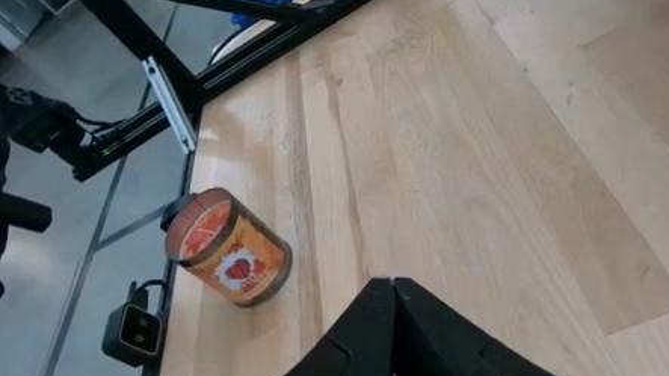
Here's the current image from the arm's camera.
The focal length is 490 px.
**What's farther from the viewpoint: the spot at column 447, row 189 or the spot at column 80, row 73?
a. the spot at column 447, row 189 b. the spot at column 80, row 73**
b

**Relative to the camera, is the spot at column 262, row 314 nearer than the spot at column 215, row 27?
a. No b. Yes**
b

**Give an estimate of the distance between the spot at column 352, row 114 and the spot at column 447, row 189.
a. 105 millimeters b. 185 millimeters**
b

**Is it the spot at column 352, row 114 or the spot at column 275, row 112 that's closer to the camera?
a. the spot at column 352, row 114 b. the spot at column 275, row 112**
a

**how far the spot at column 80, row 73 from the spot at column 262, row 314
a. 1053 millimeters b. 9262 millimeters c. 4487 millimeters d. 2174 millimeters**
c

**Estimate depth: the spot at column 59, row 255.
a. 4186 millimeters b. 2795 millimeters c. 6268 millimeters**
b

